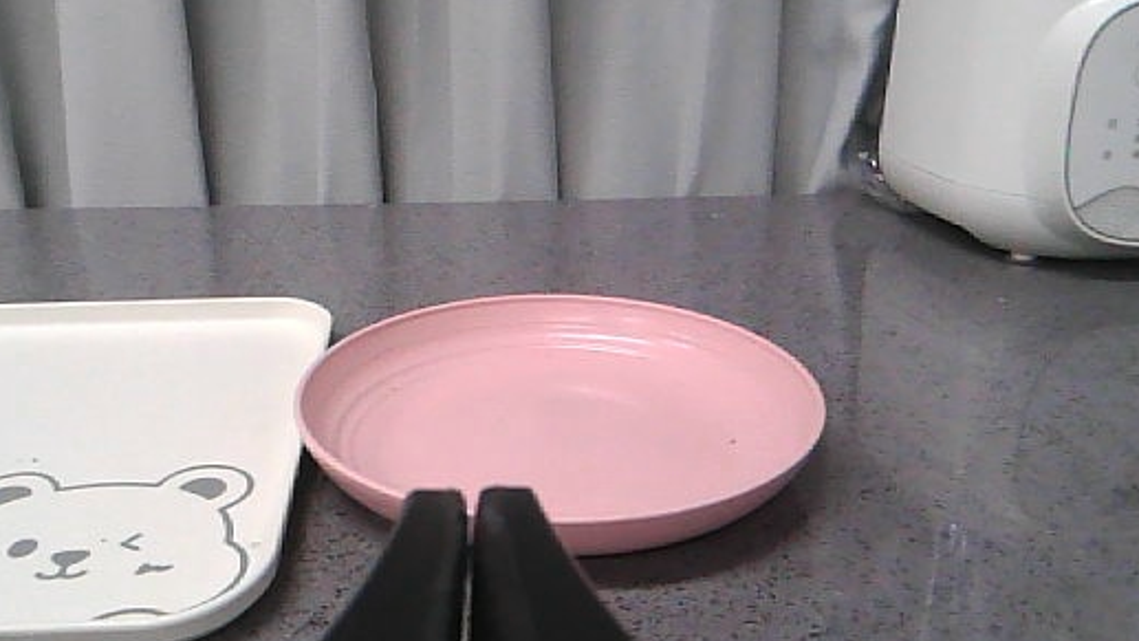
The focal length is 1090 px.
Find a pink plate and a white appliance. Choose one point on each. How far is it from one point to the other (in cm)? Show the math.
Pink plate: at (653, 419), depth ≈ 44.0 cm
White appliance: at (1029, 131), depth ≈ 58.9 cm
Difference across the image ≈ 26.4 cm
Depth difference = 58.9 - 44.0 = 14.9 cm
Straight-line distance = √(difference across the image² + depth difference²) = √(26.4² + 14.9²) = 30.3 cm
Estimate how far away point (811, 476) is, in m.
0.407
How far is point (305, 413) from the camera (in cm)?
40.6
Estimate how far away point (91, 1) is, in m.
0.747
